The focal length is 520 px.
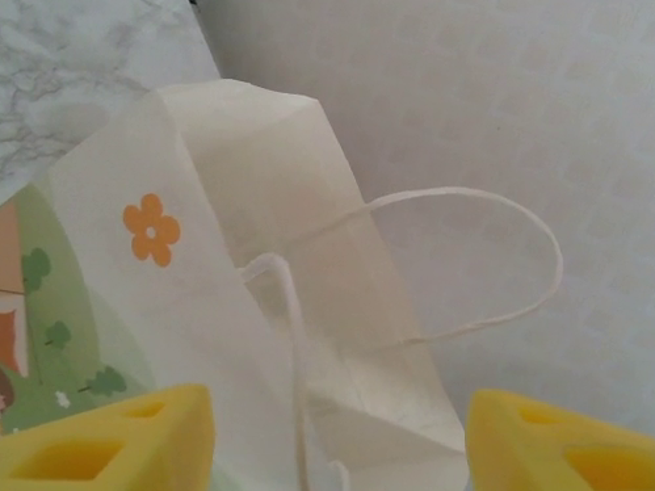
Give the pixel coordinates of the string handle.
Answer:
(301,373)

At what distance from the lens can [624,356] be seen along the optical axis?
57.4 centimetres

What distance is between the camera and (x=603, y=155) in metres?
0.54

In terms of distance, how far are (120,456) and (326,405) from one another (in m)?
0.26

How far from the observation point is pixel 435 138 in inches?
24.75

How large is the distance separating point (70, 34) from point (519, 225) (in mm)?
514

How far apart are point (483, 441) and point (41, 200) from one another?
19.2 cm

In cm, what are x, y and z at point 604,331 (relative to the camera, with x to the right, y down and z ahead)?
(31.8, 9.9, 58.0)

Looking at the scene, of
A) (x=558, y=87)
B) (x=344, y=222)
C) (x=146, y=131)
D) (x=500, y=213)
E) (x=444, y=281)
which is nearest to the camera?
(x=146, y=131)

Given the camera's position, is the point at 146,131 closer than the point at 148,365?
Yes

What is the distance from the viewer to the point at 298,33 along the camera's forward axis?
688mm

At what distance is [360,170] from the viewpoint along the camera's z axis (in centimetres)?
68.4

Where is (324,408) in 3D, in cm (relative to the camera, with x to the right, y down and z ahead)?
(-0.2, 10.1, 31.6)

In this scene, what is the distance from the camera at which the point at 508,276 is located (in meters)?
0.62

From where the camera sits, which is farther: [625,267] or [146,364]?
[625,267]

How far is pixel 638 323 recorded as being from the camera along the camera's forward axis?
56.1 centimetres

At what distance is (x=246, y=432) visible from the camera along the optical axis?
0.19 m

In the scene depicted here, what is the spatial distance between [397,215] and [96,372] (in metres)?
0.50
